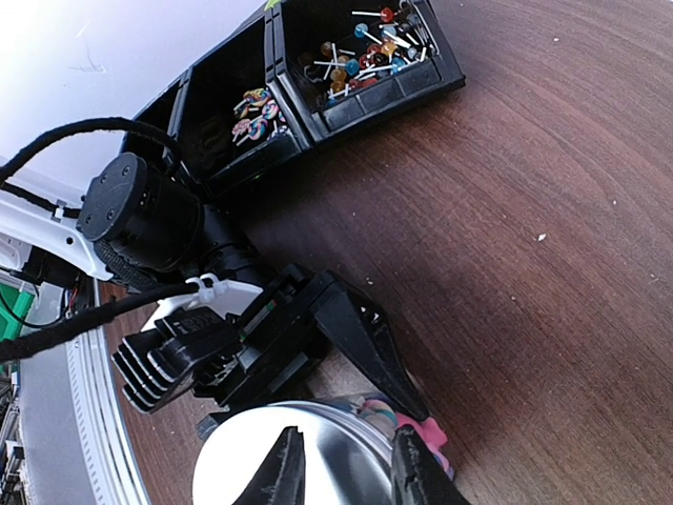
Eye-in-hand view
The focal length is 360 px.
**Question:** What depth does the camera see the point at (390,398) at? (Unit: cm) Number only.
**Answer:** 15.8

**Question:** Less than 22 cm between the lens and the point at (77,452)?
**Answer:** no

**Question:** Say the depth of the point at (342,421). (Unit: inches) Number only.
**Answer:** 4.0

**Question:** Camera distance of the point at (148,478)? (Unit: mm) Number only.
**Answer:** 274

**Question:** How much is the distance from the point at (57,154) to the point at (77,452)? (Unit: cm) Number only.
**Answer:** 53.3

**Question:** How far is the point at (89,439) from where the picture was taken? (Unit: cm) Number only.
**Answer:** 34.2

